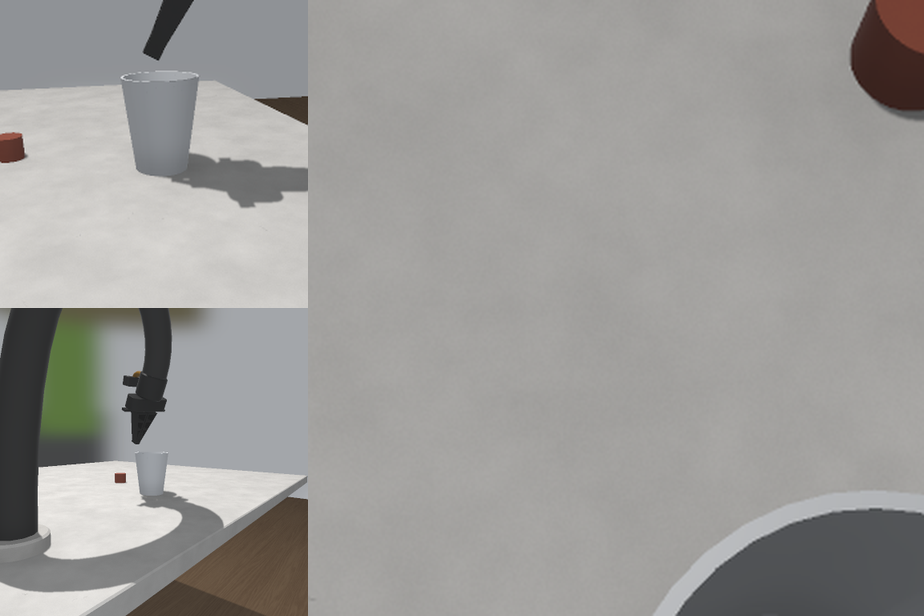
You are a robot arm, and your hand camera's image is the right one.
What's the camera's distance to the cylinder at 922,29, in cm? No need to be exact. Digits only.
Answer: 29
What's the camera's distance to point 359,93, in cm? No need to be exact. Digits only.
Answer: 31
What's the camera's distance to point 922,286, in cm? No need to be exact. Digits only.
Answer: 29
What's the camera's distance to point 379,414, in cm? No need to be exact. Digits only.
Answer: 28
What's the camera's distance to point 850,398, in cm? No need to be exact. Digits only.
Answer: 28
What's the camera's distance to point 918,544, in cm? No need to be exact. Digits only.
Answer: 18
